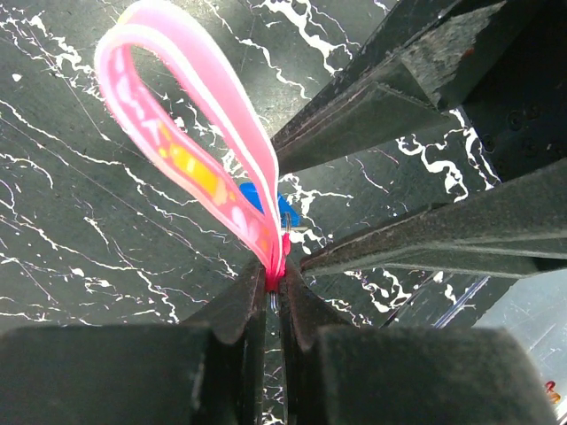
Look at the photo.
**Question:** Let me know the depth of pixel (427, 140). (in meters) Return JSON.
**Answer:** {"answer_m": 0.335}

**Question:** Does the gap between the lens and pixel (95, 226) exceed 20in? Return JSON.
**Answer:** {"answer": false}

